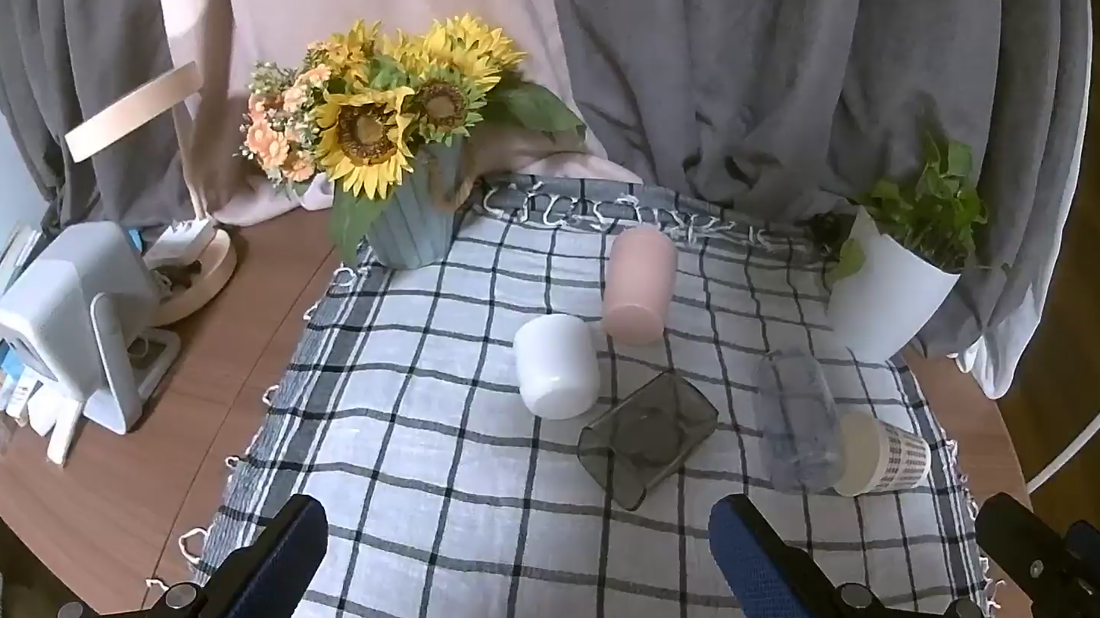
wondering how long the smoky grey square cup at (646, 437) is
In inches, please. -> Approximately 4.2 in
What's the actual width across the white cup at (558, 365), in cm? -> Approximately 6.4 cm
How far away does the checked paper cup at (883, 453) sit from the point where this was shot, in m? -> Approximately 0.280 m
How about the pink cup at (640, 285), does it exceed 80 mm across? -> No
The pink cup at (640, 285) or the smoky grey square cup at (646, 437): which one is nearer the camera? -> The smoky grey square cup
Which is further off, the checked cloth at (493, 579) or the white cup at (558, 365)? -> The white cup
